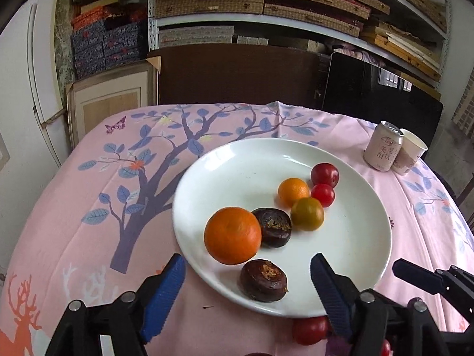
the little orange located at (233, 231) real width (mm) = 48
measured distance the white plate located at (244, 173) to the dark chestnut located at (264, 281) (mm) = 166
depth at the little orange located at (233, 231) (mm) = 159
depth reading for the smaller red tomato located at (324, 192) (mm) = 236
